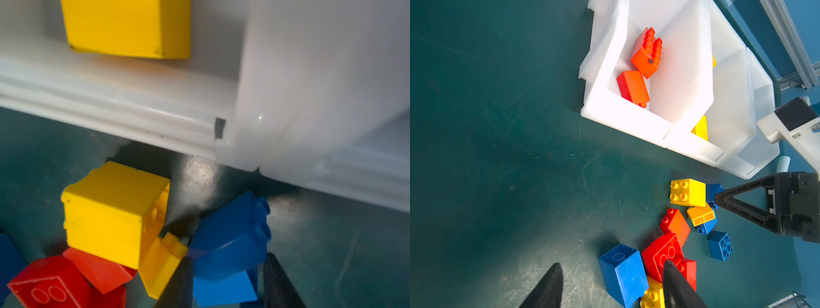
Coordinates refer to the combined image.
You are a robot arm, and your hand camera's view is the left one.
[request] Please say distance from gripper finger tip until the blue brick at <231, 233>.
[reply] About 1.6 centimetres
